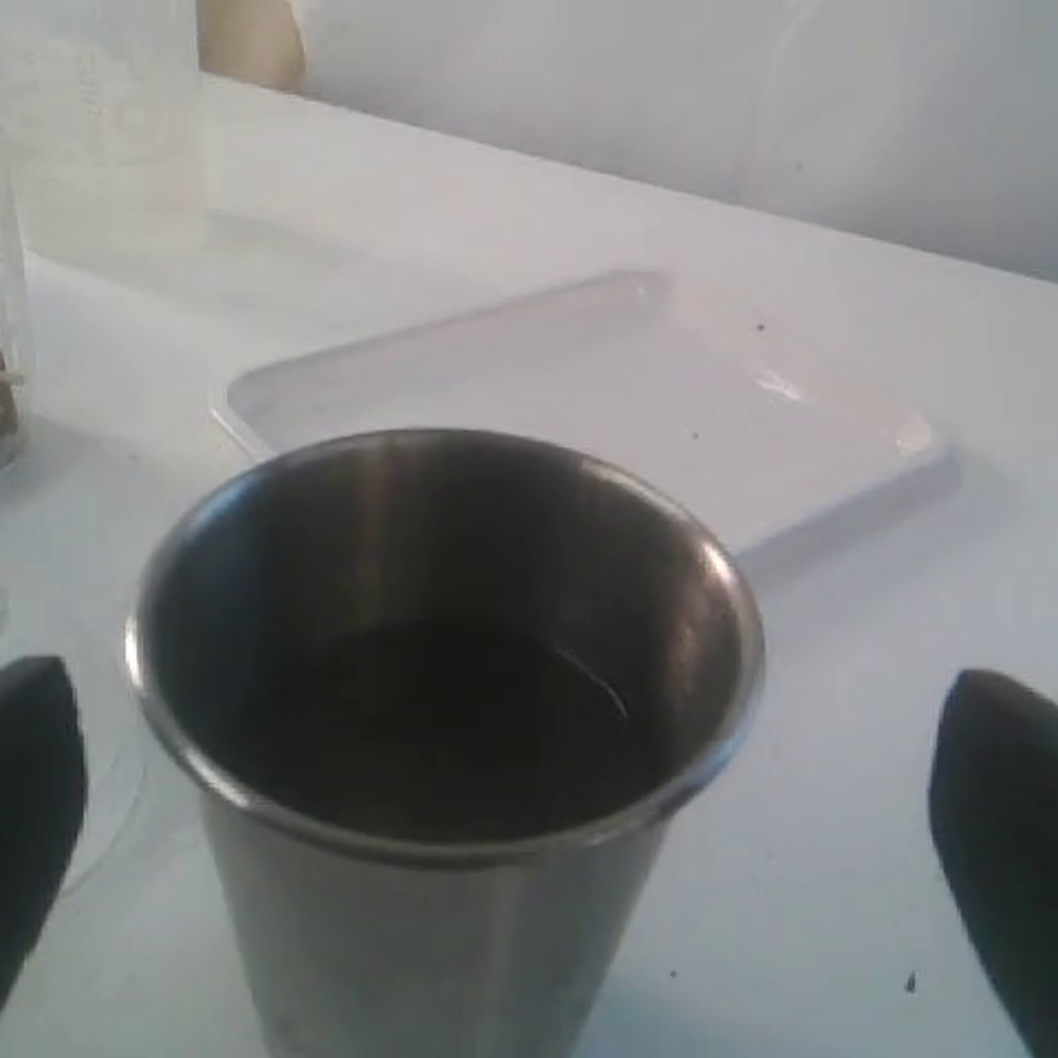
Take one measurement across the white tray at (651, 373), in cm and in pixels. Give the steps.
Real size ≈ 25.3 cm
Edges: (349, 344), (937, 458)
Apparent size = √((937 - 349)² + (458 - 344)²) = 599 px
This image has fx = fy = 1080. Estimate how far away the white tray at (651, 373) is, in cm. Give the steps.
Distance = focal length · real size / apparent size = 1080 · 25.3 / 599 = 45.6 cm
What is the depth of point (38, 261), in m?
0.55
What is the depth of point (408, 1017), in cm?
15.5
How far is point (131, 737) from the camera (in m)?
0.30
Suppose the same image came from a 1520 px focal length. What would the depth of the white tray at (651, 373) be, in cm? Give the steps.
Distance = focal length · real size / apparent size = 1520 · 25.3 / 599 = 64.2 cm
